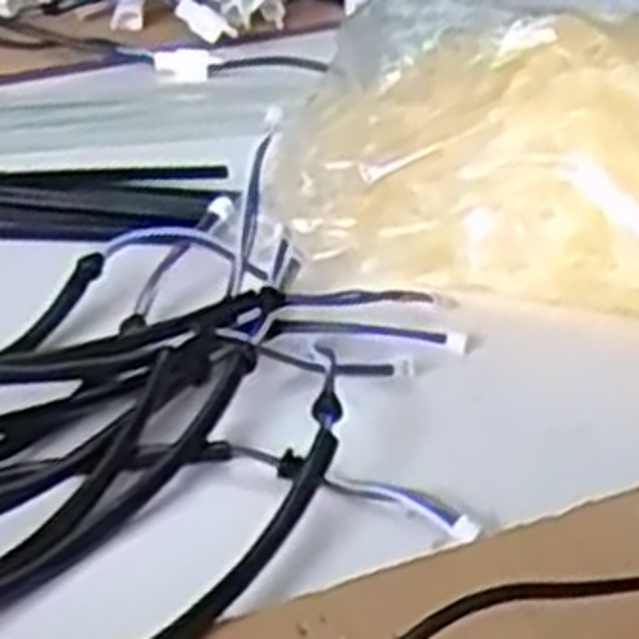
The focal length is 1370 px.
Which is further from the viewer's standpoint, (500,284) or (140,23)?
(140,23)

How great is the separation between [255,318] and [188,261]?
0.189 feet

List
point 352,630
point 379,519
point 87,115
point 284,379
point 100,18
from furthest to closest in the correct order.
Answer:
point 100,18
point 87,115
point 284,379
point 379,519
point 352,630

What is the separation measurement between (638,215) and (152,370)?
8.58 inches

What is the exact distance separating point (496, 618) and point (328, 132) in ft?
0.97

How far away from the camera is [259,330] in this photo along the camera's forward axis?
54.9 cm

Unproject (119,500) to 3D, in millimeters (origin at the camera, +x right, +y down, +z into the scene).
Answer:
(-67, 60, 470)

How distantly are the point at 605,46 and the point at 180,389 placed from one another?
264 millimetres

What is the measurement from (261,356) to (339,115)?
167 millimetres

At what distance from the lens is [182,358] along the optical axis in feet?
1.74

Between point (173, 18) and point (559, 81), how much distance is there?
12.97 inches

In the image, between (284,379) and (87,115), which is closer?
(284,379)

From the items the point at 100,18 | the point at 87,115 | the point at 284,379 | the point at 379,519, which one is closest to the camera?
the point at 379,519

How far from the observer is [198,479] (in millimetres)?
486

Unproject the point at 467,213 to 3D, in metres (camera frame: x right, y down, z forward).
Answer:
(0.066, -0.047, 0.605)

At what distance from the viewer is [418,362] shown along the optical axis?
0.56 meters

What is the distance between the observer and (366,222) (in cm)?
63.1

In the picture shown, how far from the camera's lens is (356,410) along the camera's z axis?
0.53m

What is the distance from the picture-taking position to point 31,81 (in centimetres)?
78.3

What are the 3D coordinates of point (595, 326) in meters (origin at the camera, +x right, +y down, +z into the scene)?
(0.119, 0.003, 0.593)

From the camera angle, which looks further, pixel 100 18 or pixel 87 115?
pixel 100 18

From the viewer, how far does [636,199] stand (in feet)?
1.94

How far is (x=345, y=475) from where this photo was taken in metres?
0.48
